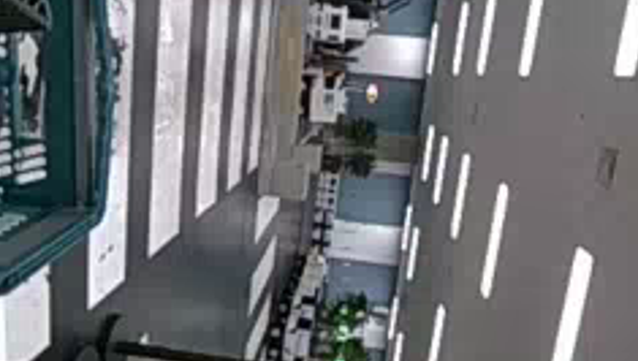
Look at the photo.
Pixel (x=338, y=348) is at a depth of 10.50 m.
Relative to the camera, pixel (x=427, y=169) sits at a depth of 12.41 m.
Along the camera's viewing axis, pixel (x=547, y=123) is 5.32 m out.
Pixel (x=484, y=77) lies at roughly 8.16 m from the camera.
